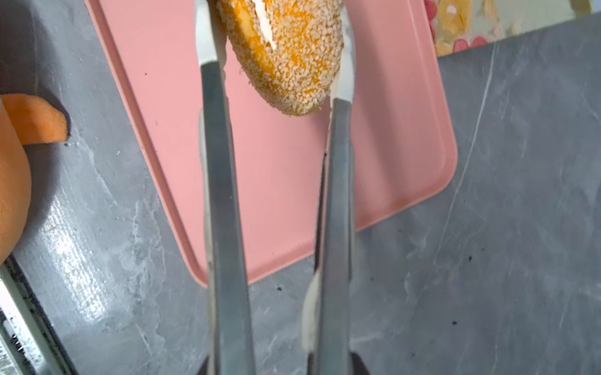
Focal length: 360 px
<question>In terms of distance to the camera, which is greater: the tray at pixel x=140, y=20 or pixel x=494, y=185?</question>
<answer>pixel x=494, y=185</answer>
<question>From the camera, how far is pixel x=33, y=13 (centimetres)?</question>
<answer>24.1</answer>
<question>How far away from the viewer does pixel x=483, y=374 sit (centimetres)?</question>
<answer>42.5</answer>
<question>I'm trying to figure out how much farther back pixel x=457, y=333 is than pixel x=360, y=77. Any idea (centimetres)?</question>
<answer>7.9</answer>
<question>Now find how far the tray at pixel x=140, y=20 is from pixel x=494, y=185. I need it in centimetres.</question>
<answer>36.9</answer>
<question>At what distance from the camera does pixel x=81, y=263 appear (centimetres)?</question>
<answer>27.4</answer>
